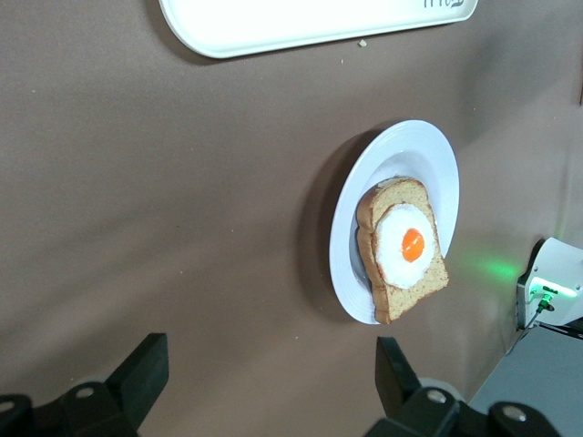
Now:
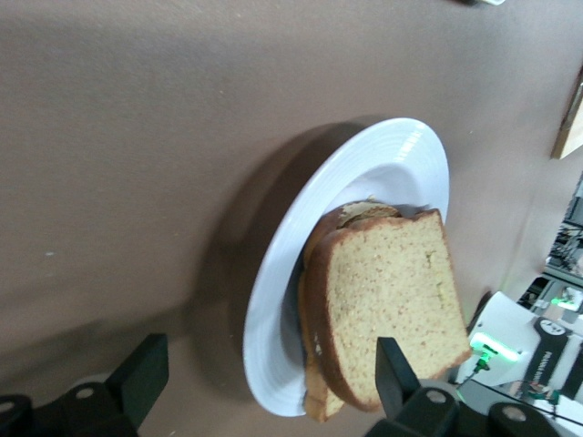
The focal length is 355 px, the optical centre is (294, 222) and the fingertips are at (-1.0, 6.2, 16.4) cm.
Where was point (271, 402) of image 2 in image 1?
[355, 313]
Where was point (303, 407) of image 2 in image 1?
[375, 318]
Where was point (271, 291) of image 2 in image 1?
[340, 242]
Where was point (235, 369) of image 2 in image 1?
[328, 298]
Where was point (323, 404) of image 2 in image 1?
[387, 312]
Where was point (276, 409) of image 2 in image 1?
[359, 317]
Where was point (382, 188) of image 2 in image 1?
[404, 167]
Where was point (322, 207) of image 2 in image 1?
[361, 186]
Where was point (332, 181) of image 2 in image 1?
[364, 170]
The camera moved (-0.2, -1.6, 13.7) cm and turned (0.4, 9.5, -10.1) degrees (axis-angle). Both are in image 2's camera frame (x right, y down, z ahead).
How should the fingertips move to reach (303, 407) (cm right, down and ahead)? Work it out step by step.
Same point in image 1: (375, 318)
Lens distortion: small
With the camera's turn undone = (375, 318) rotated by (-0.4, -9.5, 10.1) degrees = (297, 326)
Disparity in y = 326 - 407 = -81 px
Pixels from centre = 326 - 222 = 104 px
Depth = (focal length * move down - pixels from centre * move ahead) / disparity = (355 * (-1.6) - 104 * 13.7) / (-81) = (-568 - 1424.8) / (-81) = -1992.8 / (-81) = 24.6 cm
Right of the camera ≈ 0.7 cm
Down from the camera ≈ 13.0 cm
Offset = (right, down, depth) - fingertips = (0.7, 13.0, 24.6) - (-1.0, 6.2, 16.4) = (1.7, 6.8, 8.2) cm
Between the fingers? no
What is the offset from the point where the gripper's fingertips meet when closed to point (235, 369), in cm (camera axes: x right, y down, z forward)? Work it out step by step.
Same point in image 1: (328, 298)
Lens distortion: small
With the camera's turn undone = (328, 298) rotated by (-0.4, -9.5, 10.1) degrees = (255, 300)
Disparity in y = 300 - 369 = -69 px
Pixels from centre = 300 - 222 = 78 px
Depth = (focal length * move down - pixels from centre * move ahead) / disparity = (355 * (-1.6) - 78 * 13.7) / (-69) = (-568 - 1068.6) / (-69) = -1636.6 / (-69) = 23.7 cm
Right of the camera = (x - centre x) * depth / focal length = (235 - 294) * 23.7 / 355 = -3.9 cm
Down from the camera = (y - centre y) * depth / focal length = (369 - 222) * 23.7 / 355 = 9.8 cm
Offset = (right, down, depth) - fingertips = (-3.9, 9.8, 23.7) - (-1.0, 6.2, 16.4) = (-2.9, 3.6, 7.3) cm
Between the fingers? no
